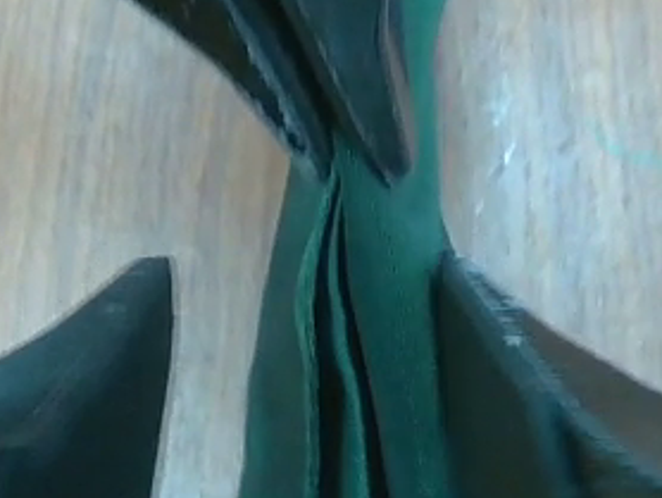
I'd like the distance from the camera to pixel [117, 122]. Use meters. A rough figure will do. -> 0.26 meters.
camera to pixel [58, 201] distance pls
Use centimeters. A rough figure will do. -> 26 centimeters.
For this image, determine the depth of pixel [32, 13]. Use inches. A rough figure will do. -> 11 inches.
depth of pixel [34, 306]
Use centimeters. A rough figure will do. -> 25 centimeters.
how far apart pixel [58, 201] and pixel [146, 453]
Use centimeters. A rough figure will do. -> 15 centimeters.
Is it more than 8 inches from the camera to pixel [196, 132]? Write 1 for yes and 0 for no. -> 1
